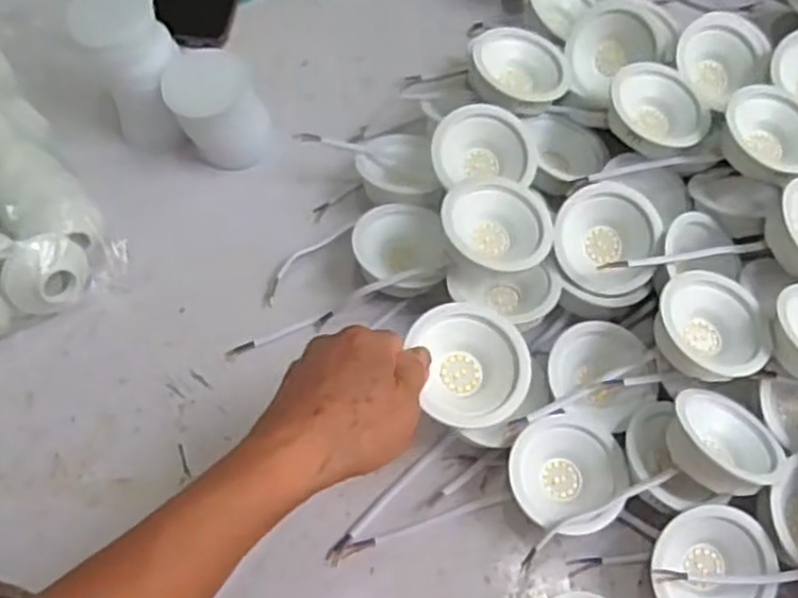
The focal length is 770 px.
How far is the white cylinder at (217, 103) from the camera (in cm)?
58.0
